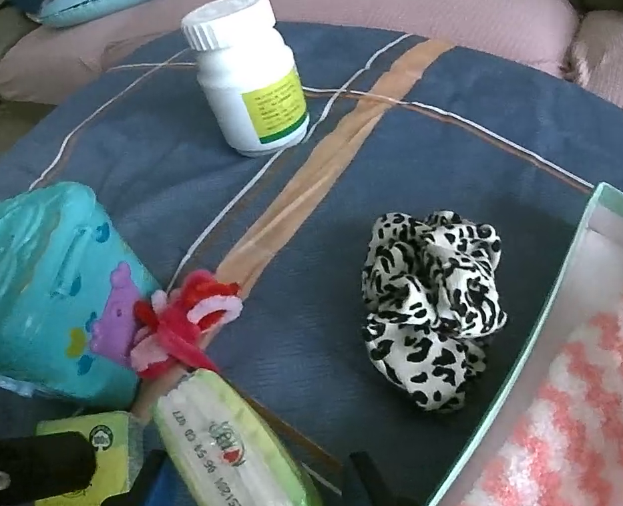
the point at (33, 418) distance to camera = 16.1 centimeters
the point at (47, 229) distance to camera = 12.5 centimeters
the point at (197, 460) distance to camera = 8.7 centimeters
